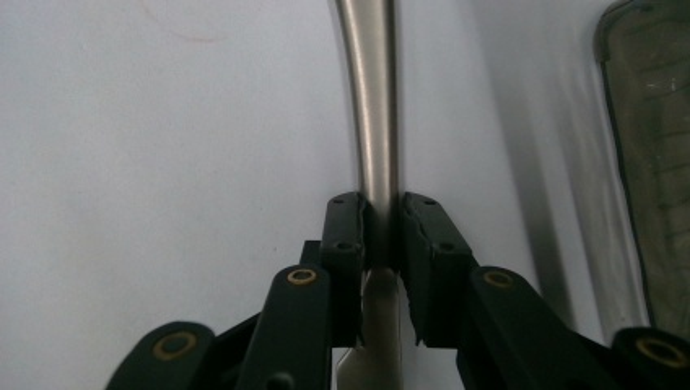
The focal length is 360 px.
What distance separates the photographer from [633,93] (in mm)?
91

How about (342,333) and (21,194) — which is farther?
(21,194)

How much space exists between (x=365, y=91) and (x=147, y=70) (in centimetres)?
6.3

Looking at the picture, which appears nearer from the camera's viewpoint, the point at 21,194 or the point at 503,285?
the point at 503,285

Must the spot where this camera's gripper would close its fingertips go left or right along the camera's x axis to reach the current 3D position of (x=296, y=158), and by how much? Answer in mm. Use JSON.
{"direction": "left", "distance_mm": 23}

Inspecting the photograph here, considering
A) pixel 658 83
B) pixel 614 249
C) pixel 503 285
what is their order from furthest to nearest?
pixel 614 249 → pixel 658 83 → pixel 503 285

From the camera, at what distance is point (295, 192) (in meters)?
0.105

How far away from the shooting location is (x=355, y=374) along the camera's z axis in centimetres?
9.0

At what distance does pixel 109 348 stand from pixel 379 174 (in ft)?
0.331

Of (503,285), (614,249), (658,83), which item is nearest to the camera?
(503,285)

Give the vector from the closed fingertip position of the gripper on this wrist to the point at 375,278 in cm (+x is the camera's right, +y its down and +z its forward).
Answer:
(-0.1, 1.4, -2.4)

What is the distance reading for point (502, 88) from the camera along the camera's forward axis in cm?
10.1

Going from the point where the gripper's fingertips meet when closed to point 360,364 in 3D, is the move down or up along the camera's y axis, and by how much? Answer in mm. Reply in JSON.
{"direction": "down", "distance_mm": 37}

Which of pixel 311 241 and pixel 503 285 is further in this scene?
pixel 311 241

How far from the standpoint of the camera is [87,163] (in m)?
0.103

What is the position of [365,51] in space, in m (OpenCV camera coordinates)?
(0.005, -0.036, 0.089)

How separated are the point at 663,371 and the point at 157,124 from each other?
12.1 centimetres

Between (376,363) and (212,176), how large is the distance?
0.069 meters

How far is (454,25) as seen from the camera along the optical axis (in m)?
0.099

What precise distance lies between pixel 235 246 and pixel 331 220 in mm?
42

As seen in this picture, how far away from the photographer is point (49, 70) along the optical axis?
0.100m

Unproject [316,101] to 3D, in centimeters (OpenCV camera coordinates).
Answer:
(-0.8, -2.7, 10.2)

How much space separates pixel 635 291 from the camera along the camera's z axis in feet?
0.359

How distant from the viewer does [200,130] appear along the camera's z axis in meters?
0.102

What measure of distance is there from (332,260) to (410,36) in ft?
0.223

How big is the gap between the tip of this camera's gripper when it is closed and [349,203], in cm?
2.8

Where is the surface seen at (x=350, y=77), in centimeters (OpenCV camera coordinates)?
(0.2, -3.2, 9.5)
